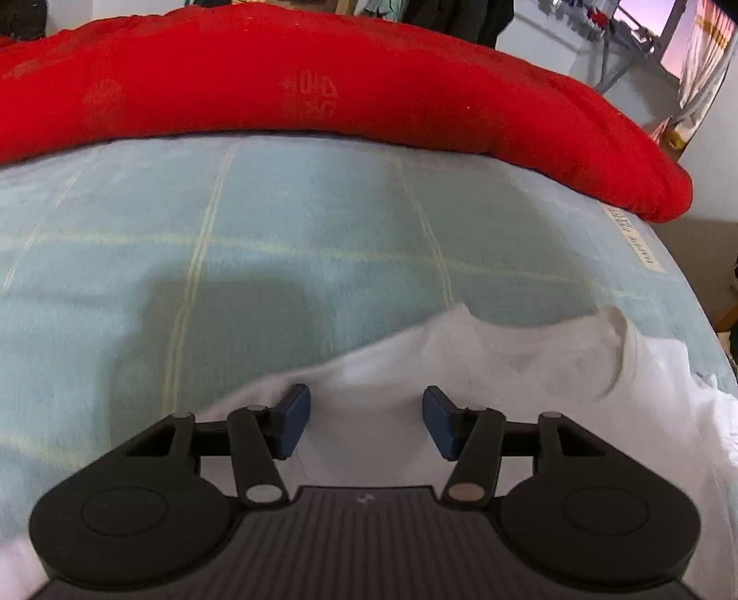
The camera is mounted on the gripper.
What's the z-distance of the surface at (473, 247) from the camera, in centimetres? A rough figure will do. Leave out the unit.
23
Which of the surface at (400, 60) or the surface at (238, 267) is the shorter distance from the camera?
surface at (238, 267)
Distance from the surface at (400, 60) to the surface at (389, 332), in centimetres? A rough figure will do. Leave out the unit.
28
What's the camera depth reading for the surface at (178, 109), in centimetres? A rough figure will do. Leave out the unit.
23
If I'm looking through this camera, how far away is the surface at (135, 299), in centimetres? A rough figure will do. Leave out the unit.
14
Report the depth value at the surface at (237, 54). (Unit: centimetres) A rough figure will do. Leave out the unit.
23
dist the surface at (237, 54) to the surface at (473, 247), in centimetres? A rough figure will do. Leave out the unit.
27
